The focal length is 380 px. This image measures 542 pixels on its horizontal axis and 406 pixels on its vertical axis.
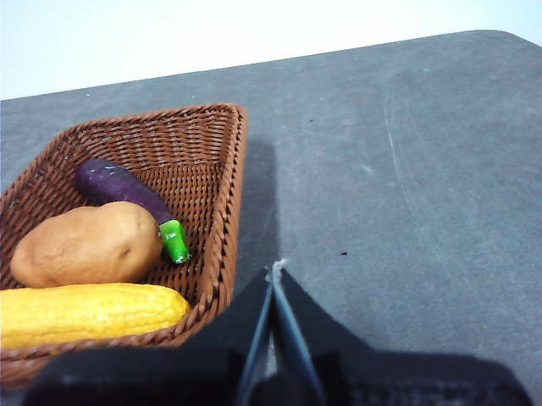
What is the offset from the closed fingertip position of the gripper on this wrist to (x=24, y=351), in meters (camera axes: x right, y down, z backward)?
(-0.118, 0.044, -0.044)

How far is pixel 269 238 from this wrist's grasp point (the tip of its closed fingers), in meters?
0.182

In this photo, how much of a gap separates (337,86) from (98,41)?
0.424 meters

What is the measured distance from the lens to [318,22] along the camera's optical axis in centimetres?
66.8

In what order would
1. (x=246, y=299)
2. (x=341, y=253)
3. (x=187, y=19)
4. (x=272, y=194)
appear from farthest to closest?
(x=187, y=19) → (x=272, y=194) → (x=341, y=253) → (x=246, y=299)

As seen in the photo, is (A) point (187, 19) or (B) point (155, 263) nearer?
(B) point (155, 263)

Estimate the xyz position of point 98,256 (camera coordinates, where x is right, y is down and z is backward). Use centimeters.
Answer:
(-10.9, 3.3, -23.3)

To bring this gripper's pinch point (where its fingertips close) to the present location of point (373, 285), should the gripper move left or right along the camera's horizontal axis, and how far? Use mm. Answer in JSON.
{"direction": "right", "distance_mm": 66}

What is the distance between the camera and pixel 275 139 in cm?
45.3

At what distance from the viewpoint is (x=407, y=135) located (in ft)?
1.375

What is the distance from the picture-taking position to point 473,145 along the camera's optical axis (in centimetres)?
38.6

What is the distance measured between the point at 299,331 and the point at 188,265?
215mm

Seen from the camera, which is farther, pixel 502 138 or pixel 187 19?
pixel 187 19

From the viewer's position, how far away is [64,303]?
0.216 metres

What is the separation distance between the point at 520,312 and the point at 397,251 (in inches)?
3.31

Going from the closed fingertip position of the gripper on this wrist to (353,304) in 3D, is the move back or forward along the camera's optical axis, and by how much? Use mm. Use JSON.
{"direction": "forward", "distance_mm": 120}

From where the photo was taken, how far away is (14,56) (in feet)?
2.184

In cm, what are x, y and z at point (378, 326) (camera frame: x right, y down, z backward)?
(6.3, 7.8, -23.9)

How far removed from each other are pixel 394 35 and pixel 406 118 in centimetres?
31.8

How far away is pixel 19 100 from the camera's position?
2.268 feet

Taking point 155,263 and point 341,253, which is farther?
point 341,253

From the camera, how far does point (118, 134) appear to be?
0.392 meters

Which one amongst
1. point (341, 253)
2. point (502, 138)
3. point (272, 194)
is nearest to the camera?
point (341, 253)

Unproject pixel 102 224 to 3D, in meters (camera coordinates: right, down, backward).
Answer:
(-0.110, 0.014, -0.241)

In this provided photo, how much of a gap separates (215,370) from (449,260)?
10.07 inches

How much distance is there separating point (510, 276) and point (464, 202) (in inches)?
3.21

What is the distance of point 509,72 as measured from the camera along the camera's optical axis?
0.519 m
